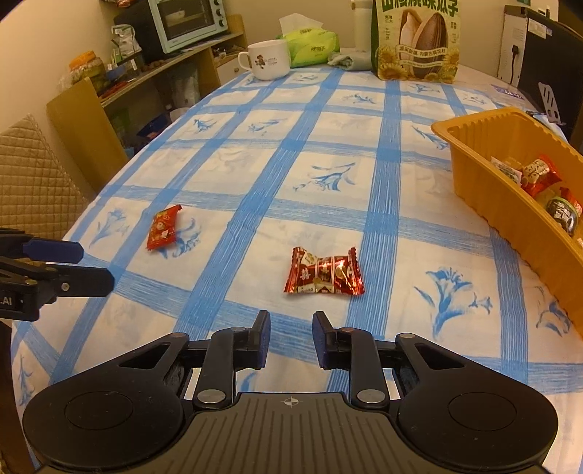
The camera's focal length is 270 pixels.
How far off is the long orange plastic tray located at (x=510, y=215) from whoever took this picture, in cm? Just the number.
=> 16.8
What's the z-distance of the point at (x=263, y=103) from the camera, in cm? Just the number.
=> 40.9
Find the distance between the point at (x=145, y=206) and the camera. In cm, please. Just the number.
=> 28.3
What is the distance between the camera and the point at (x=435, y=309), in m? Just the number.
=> 0.169
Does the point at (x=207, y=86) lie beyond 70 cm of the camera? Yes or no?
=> Yes
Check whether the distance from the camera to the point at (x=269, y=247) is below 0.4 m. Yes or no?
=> Yes
